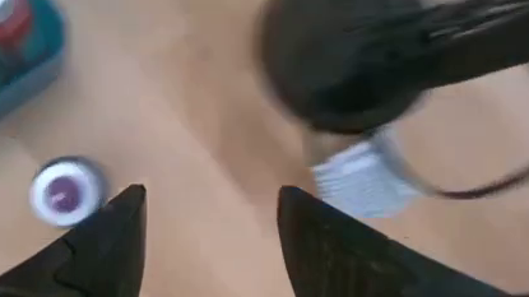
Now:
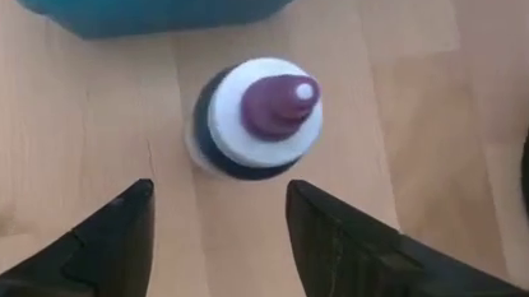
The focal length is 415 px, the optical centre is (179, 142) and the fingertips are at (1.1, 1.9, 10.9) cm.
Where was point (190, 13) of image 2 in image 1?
[2, 110]
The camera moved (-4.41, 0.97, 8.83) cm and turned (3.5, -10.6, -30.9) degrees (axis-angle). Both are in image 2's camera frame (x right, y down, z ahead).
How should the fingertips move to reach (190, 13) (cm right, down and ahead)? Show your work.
Same point in image 1: (2, 110)
Lens distortion: small
With the camera's turn undone = (2, 110) rotated by (-3.5, 10.6, 30.9) degrees = (116, 74)
Shift in x = 116 − 190 = -74 px
Pixels from centre = 116 − 179 = -63 px
Depth = (focal length × move right − pixels from centre × move ahead) ÷ shift = (415 × (-4.41) − (-63) × 8.83) ÷ (-74) = (-1830.15 − (-556.29)) ÷ (-74) = -1273.86 ÷ (-74) = 17.2 cm
Right of the camera = (x − centre x) × depth ÷ focal length = (190 − 179) × 17.2 ÷ 415 = 0.5 cm
Down from the camera = (y − centre y) × depth ÷ focal length = (13 − 142) × 17.2 ÷ 415 = -5.3 cm
Offset = (right, down, depth) − fingertips = (0.5, -5.3, 17.2) − (1.1, 1.9, 10.9) = (-0.6, -7.2, 6.3) cm
Would the fingertips close on that exact spot? no
